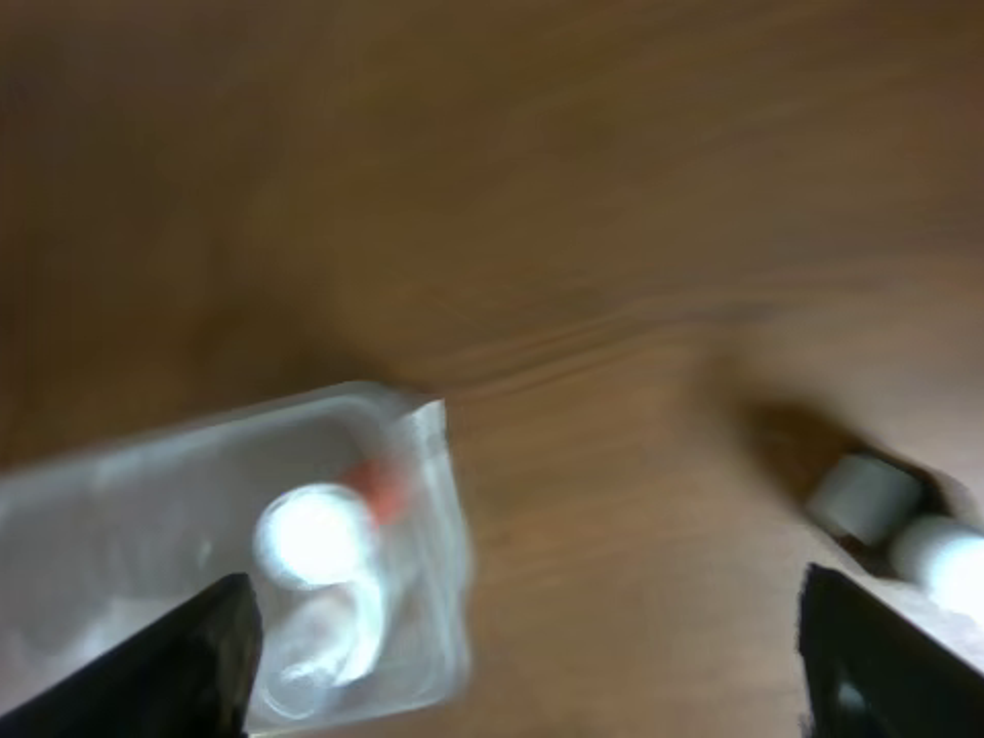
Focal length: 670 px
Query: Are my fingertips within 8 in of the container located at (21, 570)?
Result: No
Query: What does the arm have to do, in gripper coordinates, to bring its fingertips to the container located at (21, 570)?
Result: Left: 11.4 in, down: 8.0 in, forward: 9.1 in
